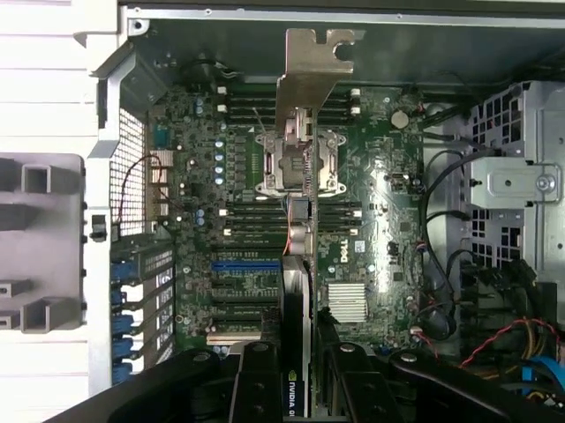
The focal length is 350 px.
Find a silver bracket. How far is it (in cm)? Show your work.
Location: (507, 182)
Endpoints: (516, 158), (516, 208)
Span in the image = 208 - 158 = 50 px
True span ≈ 4.7 cm
Depth = focal length * true span / span in the image = 350 * 4.7 / 50 = 32.9 cm
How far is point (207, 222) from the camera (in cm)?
39.4
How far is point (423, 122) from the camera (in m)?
0.407
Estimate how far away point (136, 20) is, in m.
0.246
